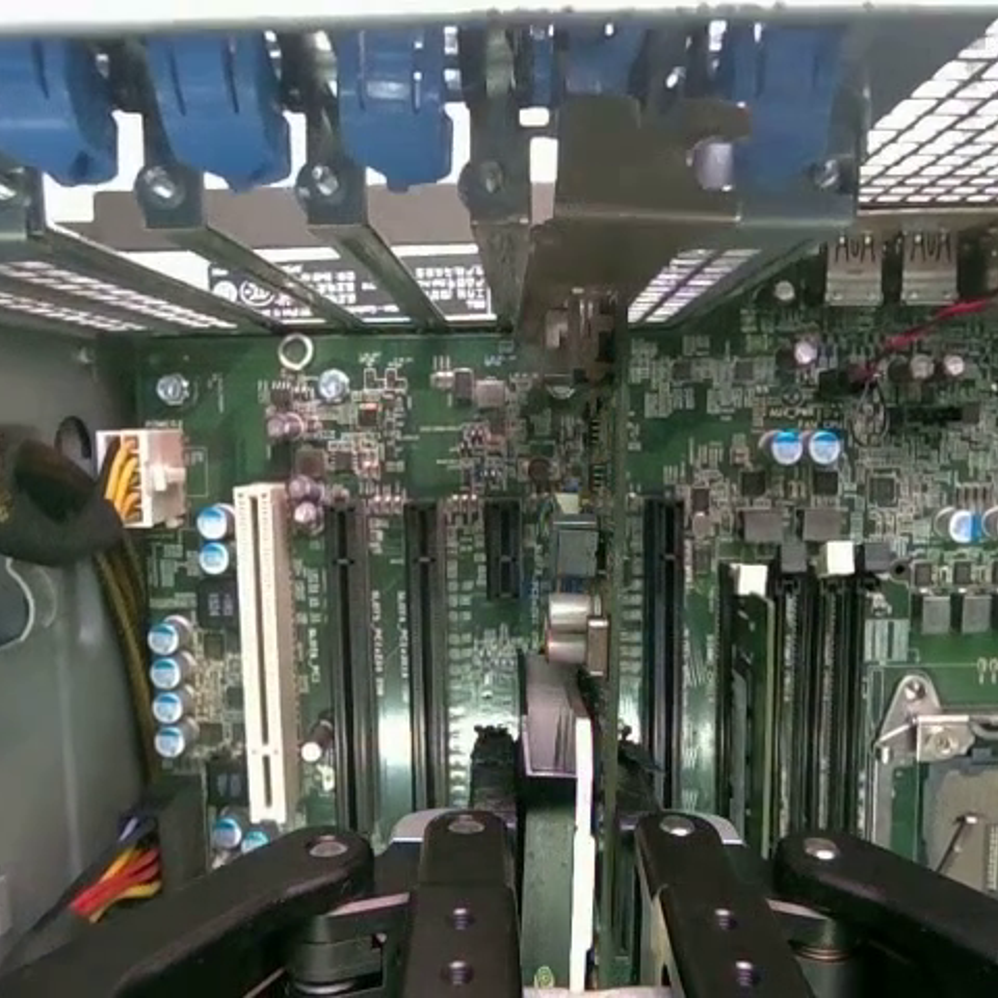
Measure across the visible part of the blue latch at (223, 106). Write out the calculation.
True size ≈ 1.3 cm
Edge pixels: (161, 121), (277, 94)
Apparent size = √((277 - 161)² + (121 - 94)²) = 119 px
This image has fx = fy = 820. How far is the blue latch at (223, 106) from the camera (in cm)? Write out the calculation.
Depth = focal length · true size / apparent size = 820 · 1.3 / 119 = 9.0 cm
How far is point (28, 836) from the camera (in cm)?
17.7
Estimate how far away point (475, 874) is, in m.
0.09
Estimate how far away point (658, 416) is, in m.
0.21
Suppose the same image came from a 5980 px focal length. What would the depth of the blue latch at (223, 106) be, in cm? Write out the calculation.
Depth = focal length · true size / apparent size = 5980 · 1.3 / 119 = 65.3 cm
